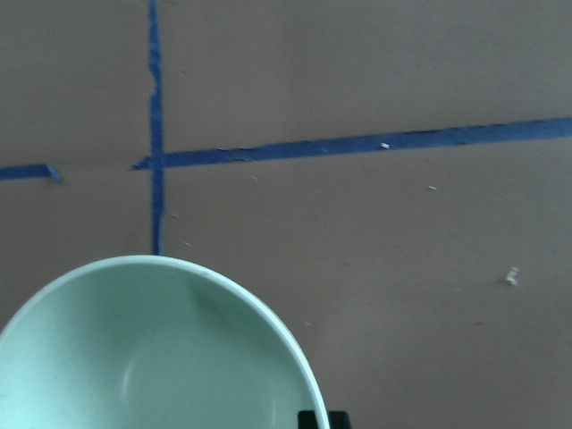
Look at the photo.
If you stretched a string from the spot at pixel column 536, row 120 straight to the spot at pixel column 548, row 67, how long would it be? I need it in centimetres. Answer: roughly 2.9cm
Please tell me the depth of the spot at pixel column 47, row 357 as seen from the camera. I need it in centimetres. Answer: roughly 17.3cm
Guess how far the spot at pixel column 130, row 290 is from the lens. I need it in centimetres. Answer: roughly 17.6cm
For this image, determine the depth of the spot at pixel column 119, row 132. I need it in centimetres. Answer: roughly 28.7cm
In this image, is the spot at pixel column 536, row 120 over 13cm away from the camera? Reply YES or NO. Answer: YES
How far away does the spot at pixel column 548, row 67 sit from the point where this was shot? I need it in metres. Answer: roughly 0.220m
